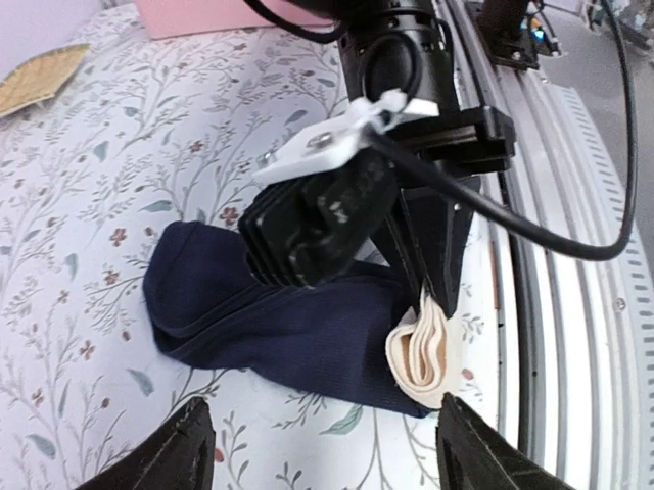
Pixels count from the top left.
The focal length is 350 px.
- distance from camera to the spot at <288, 402>: 19 centimetres.
- nearer to lens (the spot at <76, 351> / the spot at <523, 164>): The spot at <76, 351>.
- the spot at <127, 323> camera depth: 21 centimetres.
- the spot at <547, 397> distance from viewpoint: 17 centimetres.
- distance from camera to the spot at <86, 100>: 35 centimetres.
- the spot at <103, 336> distance to camera: 21 centimetres.
- the spot at <288, 402> to the spot at <523, 164> straight line: 27 centimetres.
